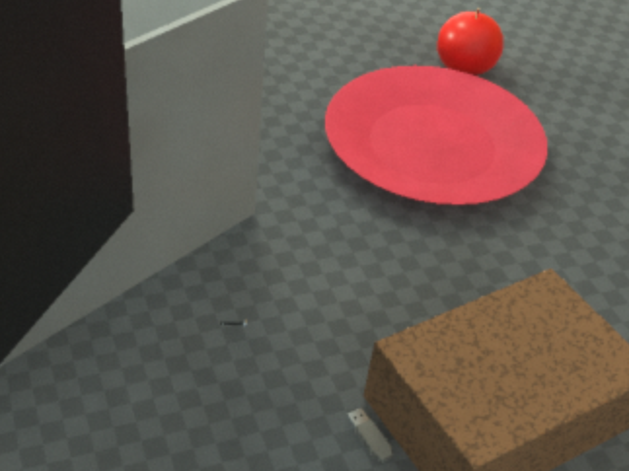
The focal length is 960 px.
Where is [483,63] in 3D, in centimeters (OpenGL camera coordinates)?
(16.9, 17.3, -96.7)

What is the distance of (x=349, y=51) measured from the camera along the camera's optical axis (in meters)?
1.015

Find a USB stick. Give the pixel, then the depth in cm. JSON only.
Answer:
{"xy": [370, 434], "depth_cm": 66.6}

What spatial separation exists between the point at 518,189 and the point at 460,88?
0.159 meters

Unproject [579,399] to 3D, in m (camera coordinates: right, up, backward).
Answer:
(0.171, -0.106, -0.634)

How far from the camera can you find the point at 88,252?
589mm

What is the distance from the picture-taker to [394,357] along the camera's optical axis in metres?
0.645

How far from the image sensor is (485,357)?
65.3 cm

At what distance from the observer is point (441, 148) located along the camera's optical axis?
2.963ft

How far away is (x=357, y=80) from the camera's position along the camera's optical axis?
94.4cm

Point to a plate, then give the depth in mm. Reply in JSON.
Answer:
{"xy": [437, 135], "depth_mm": 918}

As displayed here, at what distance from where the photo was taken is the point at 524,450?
615mm

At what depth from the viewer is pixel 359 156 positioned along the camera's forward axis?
2.858 ft

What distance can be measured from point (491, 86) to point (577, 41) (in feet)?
0.555
